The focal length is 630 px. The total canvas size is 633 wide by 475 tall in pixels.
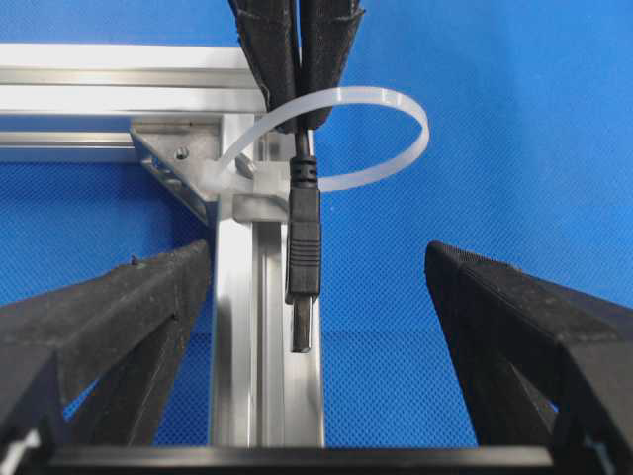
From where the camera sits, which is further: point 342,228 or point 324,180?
point 342,228

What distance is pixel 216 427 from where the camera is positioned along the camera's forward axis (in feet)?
0.51

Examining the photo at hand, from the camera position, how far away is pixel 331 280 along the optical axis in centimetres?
21.0

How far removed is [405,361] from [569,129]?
0.12 m

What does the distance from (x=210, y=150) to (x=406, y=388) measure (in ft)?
0.32

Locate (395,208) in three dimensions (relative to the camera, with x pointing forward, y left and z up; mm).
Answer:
(225, -32, 9)

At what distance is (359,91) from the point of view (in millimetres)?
147

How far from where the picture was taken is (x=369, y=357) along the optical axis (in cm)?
19.8

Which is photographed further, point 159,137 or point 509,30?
point 509,30

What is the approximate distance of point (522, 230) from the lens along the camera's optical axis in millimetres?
225

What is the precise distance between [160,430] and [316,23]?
0.12m

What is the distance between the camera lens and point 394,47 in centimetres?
26.3

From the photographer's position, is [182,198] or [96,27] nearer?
[182,198]

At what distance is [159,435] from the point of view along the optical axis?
18.2 cm

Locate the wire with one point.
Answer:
(304,247)

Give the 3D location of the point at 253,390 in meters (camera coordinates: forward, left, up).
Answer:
(0.163, 0.013, -0.041)

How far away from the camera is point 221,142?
0.648ft

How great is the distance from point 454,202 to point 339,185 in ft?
0.21
